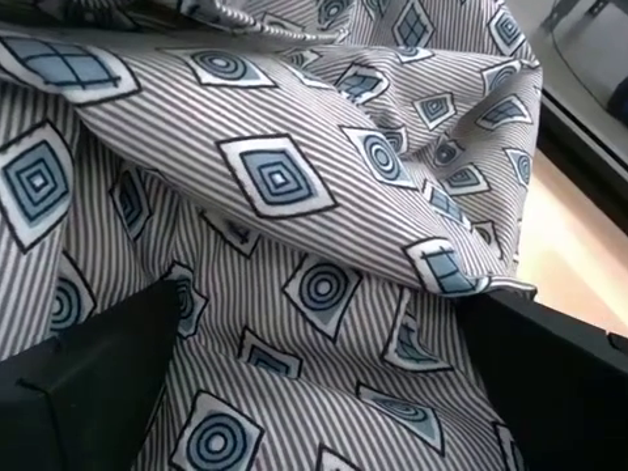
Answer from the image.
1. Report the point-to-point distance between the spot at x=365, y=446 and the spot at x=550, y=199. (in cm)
about 18.4cm
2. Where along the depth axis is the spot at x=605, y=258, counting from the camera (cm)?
about 21.4cm
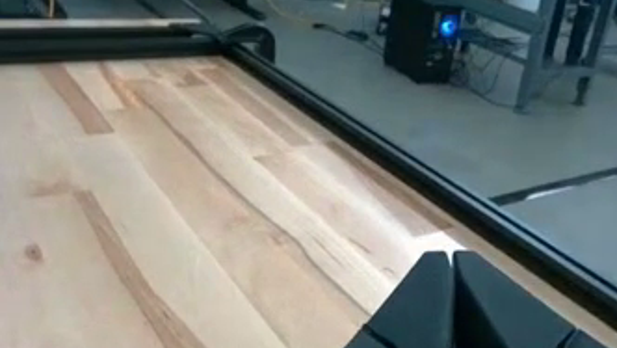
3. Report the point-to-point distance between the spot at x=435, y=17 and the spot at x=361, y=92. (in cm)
about 59.4cm
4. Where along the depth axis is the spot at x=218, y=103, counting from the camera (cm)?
about 64.5cm
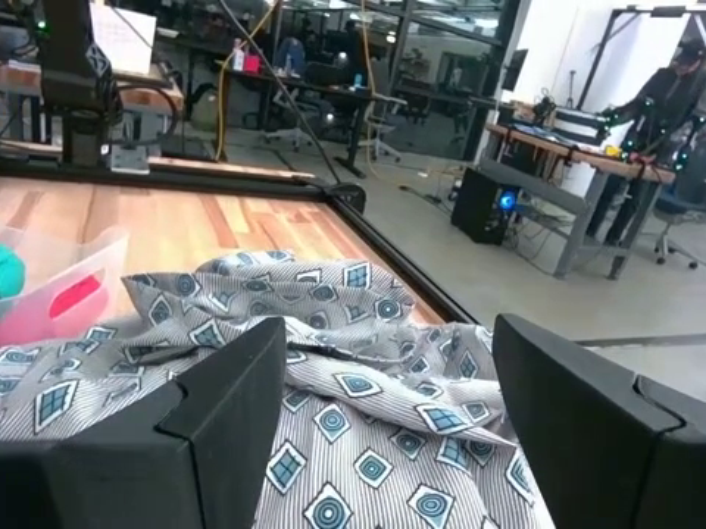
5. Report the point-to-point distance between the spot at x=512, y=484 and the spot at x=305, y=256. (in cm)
about 43.7cm
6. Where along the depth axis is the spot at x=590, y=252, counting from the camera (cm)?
about 329.4cm
